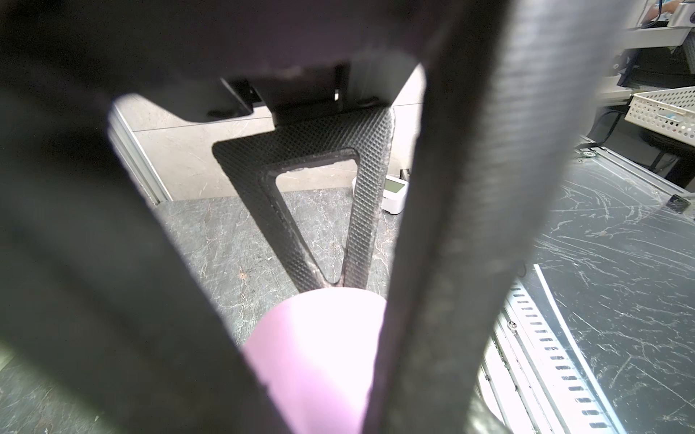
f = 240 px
Q1. Pixel (534,350) or pixel (265,323): which one is nearer the camera?
A1. Pixel (265,323).

Q2. Pixel (576,52) or pixel (369,214): which one is nearer the camera?
A2. Pixel (576,52).

Q3. Pixel (562,276) or pixel (586,199): which one is nearer the camera?
A3. Pixel (562,276).

Q4. Measure the straight-line distance from pixel (576,52) to pixel (562,276). (in cm) Roughly is fine. Don't use digits.
A4. Fifty-three centimetres.

